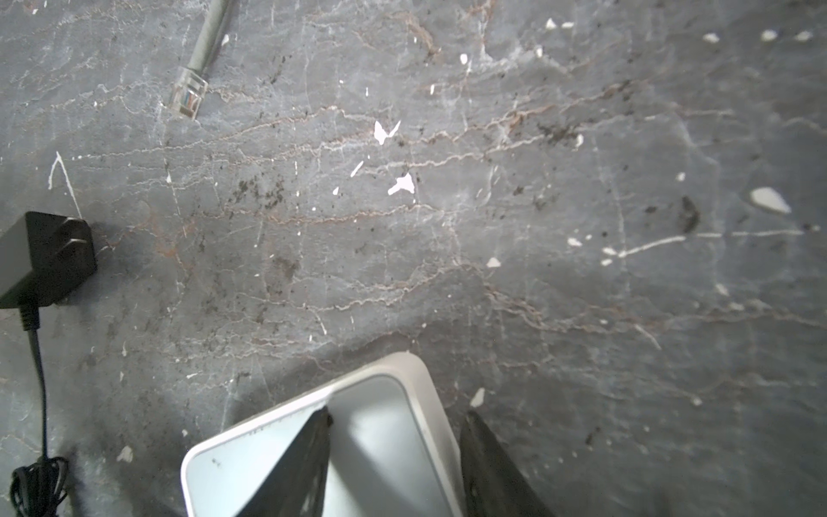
Question: What's the approach distance from the fingertips to the black power adapter at (53, 268)?
Answer: 8.0 cm

Question: Give the lateral move that would center the gripper on the black power adapter at (53, 268).
Answer: 18.7 cm left

Question: Gripper frame: the black power adapter at (53, 268)'s up/down offset from the tool axis?
Answer: 1.2 cm up

